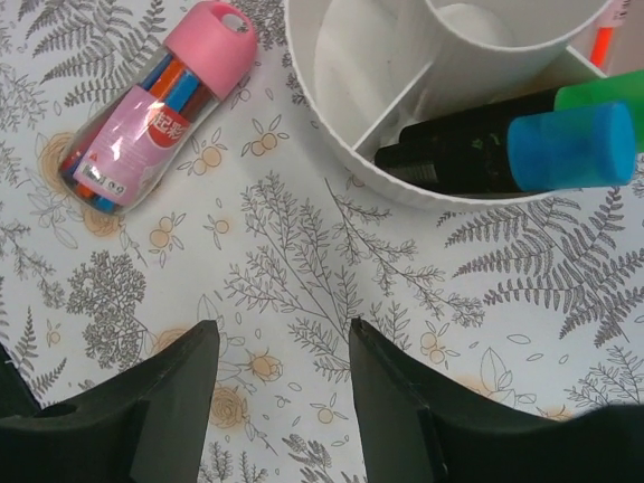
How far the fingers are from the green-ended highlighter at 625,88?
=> 13.2 centimeters
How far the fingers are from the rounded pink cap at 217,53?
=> 15.8 centimeters
